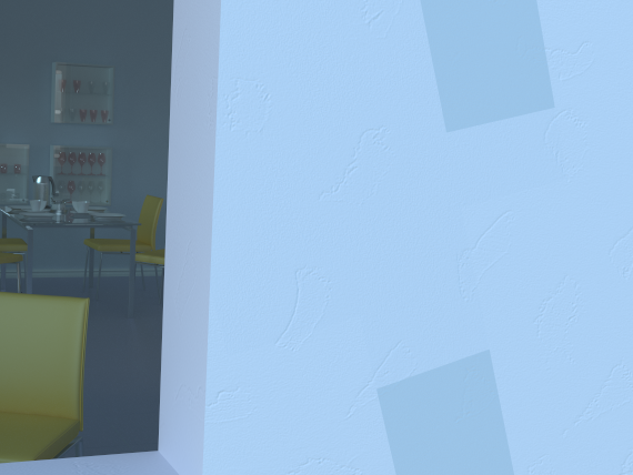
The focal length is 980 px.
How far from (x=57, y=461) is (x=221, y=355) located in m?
0.32

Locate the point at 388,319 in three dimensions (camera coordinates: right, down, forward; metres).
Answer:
(0.10, 0.11, 1.35)

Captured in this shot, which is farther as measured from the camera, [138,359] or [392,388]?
[138,359]

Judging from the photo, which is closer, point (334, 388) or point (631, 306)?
point (334, 388)

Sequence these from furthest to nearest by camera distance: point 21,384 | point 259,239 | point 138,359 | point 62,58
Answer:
1. point 62,58
2. point 138,359
3. point 21,384
4. point 259,239

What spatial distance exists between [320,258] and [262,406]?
0.21m

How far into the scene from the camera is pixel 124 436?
12.3 feet

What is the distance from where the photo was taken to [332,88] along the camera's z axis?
128cm

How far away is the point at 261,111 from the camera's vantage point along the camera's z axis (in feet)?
4.06

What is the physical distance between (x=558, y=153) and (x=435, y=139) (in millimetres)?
204

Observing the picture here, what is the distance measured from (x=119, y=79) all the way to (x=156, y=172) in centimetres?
79

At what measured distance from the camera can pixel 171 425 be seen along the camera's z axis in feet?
4.53

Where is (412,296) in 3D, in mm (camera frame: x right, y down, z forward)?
(130, 81, 1362)

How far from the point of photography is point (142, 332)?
18.6 feet

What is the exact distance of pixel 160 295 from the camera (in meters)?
6.56

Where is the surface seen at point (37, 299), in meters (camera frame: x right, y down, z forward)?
(-0.80, 0.18, 2.76)

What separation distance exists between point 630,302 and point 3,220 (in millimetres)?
5901

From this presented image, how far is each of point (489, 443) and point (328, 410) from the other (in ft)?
0.88

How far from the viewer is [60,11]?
7288 mm

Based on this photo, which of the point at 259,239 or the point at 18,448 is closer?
the point at 259,239

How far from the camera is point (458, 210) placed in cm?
138

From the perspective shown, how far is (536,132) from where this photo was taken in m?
1.42

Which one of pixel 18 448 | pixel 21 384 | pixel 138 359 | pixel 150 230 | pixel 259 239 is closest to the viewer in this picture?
pixel 259 239
